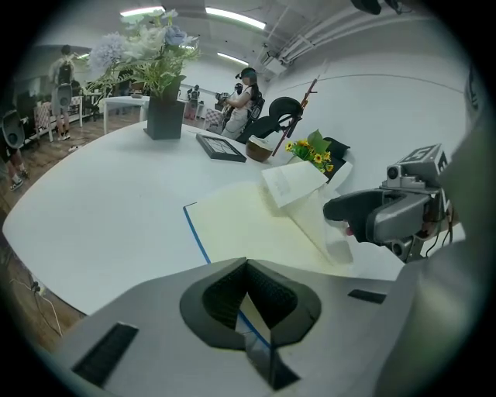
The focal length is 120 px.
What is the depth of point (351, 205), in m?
0.125
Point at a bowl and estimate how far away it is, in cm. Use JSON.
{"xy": [260, 150], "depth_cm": 37.0}
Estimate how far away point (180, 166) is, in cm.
19.4
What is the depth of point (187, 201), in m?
0.141
